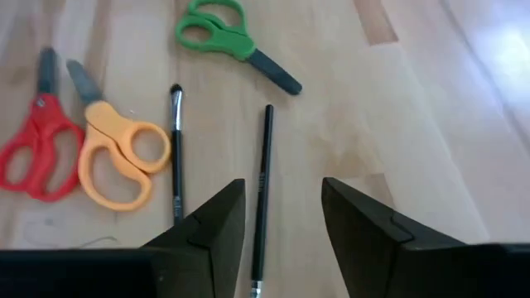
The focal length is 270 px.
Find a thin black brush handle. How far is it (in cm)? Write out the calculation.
Pixel: (260, 235)
Opposite edges: (256, 281), (270, 105)
Size in the image = sqrt((270 - 256)**2 + (281 - 105)**2) = 177 px
Actual size ~ 10.5 cm
Depth = focal length * actual size / size in the image = 270 * 10.5 / 177 = 16.0 cm
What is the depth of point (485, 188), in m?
0.159
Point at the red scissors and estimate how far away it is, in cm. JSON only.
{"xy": [46, 121], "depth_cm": 18.2}
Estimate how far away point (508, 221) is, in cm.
15.1
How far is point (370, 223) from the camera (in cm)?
6.9
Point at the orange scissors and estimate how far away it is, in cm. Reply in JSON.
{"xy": [111, 129], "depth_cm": 17.5}
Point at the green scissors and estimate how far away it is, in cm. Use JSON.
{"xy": [230, 40], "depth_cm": 20.2}
